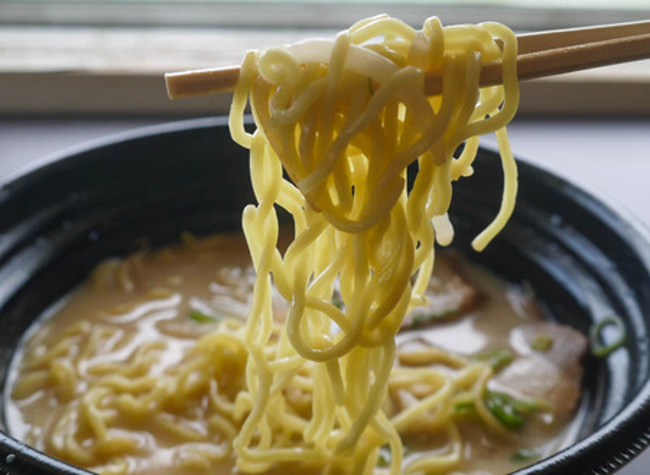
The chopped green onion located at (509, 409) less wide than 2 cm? Yes.
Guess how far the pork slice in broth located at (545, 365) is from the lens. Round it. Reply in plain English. Approximately 38 cm.
